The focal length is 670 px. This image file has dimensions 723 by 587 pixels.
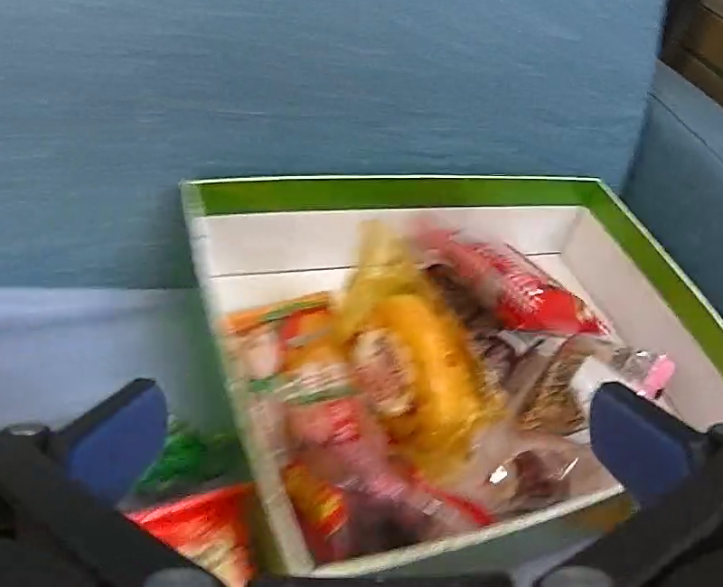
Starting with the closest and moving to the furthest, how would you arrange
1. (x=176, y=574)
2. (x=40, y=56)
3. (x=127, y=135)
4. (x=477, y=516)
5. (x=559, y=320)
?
1. (x=176, y=574)
2. (x=477, y=516)
3. (x=40, y=56)
4. (x=127, y=135)
5. (x=559, y=320)

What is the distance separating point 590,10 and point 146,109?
0.277 metres

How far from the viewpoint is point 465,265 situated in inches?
14.66

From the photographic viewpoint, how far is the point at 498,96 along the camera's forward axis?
38.2cm

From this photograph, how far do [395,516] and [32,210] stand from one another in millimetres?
225

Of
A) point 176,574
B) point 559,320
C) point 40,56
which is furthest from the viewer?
point 559,320

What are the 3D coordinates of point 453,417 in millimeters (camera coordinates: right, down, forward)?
(39, 53, 280)

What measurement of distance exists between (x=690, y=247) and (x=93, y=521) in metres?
0.441

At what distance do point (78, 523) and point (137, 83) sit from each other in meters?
0.267

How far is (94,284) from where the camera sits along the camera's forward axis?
13.40 inches

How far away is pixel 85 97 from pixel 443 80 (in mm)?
194

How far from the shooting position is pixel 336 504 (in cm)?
23.4

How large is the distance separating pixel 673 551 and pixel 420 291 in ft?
0.770

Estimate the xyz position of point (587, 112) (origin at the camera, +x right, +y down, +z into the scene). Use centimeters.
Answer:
(15.0, -11.8, 41.5)

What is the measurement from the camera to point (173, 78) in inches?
11.87

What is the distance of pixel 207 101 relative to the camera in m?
0.314

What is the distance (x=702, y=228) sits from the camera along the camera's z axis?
0.413 m

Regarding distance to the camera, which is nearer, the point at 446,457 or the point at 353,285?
the point at 446,457

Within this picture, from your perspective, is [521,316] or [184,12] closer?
[184,12]

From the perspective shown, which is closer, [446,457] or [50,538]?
[50,538]

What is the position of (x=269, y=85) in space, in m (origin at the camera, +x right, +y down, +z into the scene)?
(-0.046, -0.104, 0.323)

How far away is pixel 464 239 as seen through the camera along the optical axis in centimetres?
38.4

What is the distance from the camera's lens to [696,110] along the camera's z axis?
17.29 inches
